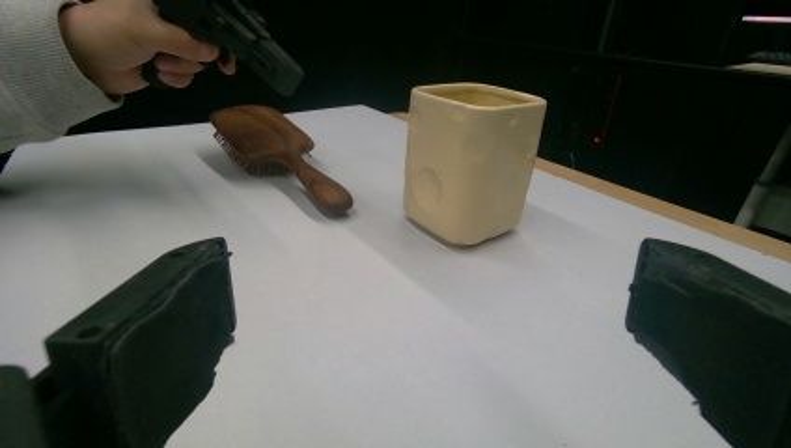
Operator: Give your best guess for how wide the cup is. Report lengths in inches. No need to be exact. Reply in plain English.
Robot: 4 inches wide.
Operator: Say which is nearer to the lens: the cup or the brush. Reply in plain English.
Robot: Going with the cup.
